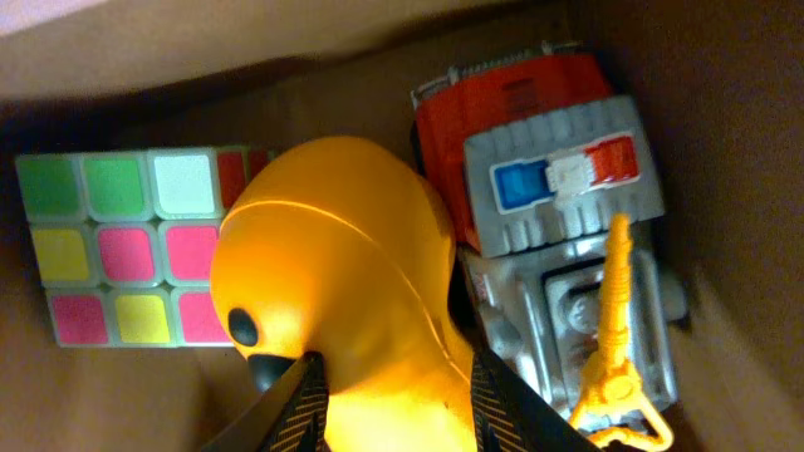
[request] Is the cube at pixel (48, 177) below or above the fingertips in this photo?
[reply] above
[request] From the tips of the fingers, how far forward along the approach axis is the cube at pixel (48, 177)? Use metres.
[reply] approx. 0.033 m
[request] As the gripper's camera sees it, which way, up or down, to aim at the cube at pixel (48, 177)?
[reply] up
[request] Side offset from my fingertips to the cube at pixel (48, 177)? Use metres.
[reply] left 0.096 m
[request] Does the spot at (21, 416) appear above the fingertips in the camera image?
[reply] no
